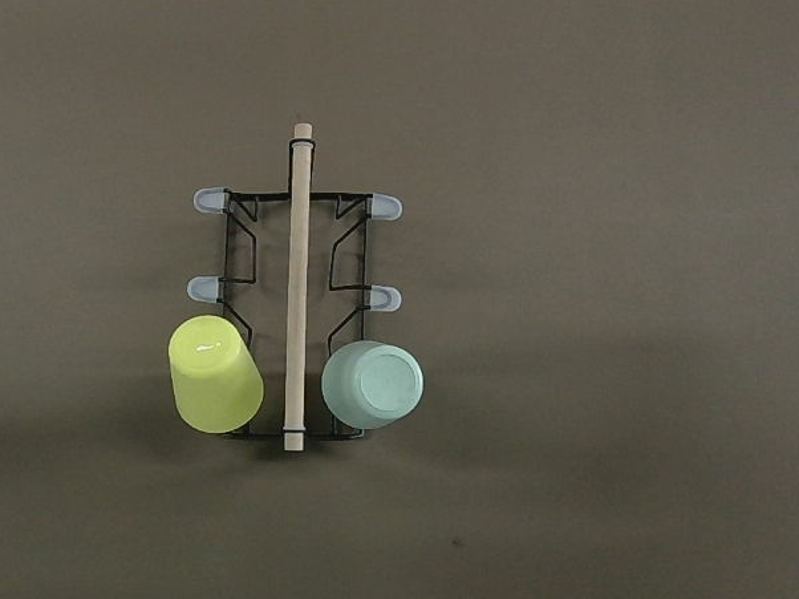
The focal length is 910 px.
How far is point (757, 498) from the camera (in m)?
0.841
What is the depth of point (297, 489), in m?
0.842
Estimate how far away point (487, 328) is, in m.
0.852
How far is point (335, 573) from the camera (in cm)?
83.3
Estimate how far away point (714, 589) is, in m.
0.829
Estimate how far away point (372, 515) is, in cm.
84.0
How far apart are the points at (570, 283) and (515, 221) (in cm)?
7.8
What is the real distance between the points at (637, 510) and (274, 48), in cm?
55.7
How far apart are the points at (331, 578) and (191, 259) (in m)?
0.323
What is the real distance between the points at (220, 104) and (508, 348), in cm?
36.1
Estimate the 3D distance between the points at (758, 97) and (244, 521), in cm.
63.9
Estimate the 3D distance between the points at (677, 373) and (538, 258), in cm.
16.7
